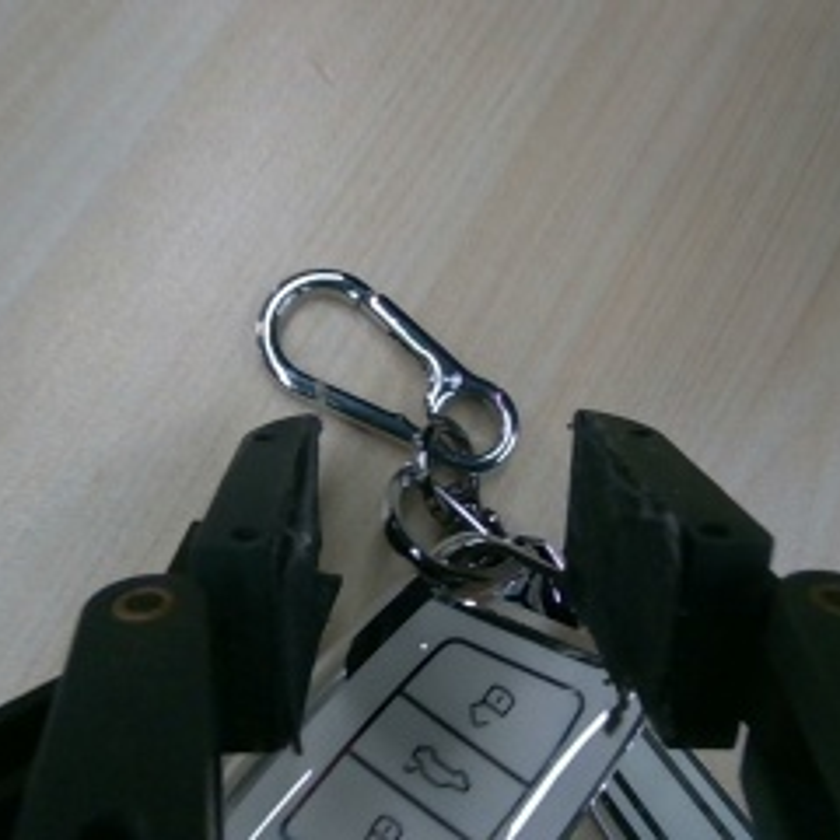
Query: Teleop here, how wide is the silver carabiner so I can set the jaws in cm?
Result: 1.9 centimeters
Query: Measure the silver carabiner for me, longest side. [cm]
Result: 4.6 centimeters
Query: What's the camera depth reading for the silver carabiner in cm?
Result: 12.5 centimeters
